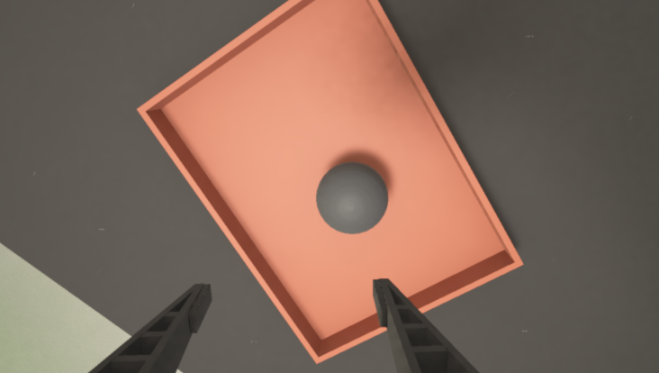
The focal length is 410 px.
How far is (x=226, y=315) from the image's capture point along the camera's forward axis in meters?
0.47

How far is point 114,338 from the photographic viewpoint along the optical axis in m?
1.33

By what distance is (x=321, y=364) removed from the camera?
0.47 meters

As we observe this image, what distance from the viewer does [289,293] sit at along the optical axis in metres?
0.45

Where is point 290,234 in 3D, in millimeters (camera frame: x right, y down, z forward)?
(-41, 51, 432)

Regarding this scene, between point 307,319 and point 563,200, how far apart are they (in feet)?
0.95

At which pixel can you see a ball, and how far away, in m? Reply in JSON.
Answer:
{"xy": [352, 197], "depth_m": 0.349}

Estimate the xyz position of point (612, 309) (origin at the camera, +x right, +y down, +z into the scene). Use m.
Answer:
(0.293, 0.127, 0.427)

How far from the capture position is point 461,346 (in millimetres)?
452

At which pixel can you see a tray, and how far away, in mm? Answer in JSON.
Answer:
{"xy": [310, 122], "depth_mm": 401}

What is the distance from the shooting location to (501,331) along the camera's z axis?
1.456 ft

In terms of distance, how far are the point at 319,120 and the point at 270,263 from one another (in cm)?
16.2

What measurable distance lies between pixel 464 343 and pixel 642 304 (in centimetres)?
18.3

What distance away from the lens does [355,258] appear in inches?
17.05

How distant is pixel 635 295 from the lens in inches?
16.60

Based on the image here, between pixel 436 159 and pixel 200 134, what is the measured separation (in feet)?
0.77
